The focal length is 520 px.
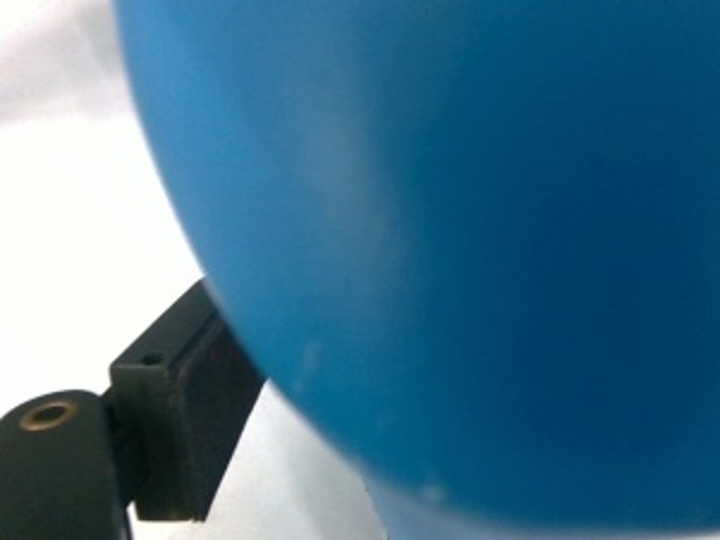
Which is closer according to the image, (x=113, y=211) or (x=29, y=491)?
(x=29, y=491)

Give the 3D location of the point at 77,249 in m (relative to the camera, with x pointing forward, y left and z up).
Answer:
(0.234, 0.121, 0.009)

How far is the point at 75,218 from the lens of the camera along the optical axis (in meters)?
0.245

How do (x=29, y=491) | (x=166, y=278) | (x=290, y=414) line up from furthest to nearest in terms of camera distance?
1. (x=166, y=278)
2. (x=290, y=414)
3. (x=29, y=491)

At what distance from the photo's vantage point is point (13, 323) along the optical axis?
215 millimetres

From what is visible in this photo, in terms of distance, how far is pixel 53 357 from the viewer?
0.667 feet

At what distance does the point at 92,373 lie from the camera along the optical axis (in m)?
0.197

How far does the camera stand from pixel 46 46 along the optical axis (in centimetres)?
34.0

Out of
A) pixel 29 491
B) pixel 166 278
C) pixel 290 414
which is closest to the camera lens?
pixel 29 491

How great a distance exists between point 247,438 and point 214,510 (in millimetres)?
23

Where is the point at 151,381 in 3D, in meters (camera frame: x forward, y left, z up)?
(0.071, 0.027, -0.015)

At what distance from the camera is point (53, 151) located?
0.276 metres

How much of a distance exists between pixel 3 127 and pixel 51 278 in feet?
0.403

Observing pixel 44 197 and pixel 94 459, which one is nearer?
pixel 94 459

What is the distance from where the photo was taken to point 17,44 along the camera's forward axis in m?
0.347

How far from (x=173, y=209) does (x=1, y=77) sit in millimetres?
188

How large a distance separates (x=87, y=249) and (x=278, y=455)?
0.428 feet

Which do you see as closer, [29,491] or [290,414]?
[29,491]

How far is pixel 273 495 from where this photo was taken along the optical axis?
163 mm

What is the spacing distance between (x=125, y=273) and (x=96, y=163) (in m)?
0.077

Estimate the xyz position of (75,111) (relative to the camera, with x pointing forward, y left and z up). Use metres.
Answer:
(0.294, 0.155, 0.087)

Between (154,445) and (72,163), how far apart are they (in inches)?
9.38

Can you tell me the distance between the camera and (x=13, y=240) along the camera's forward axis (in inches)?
9.54
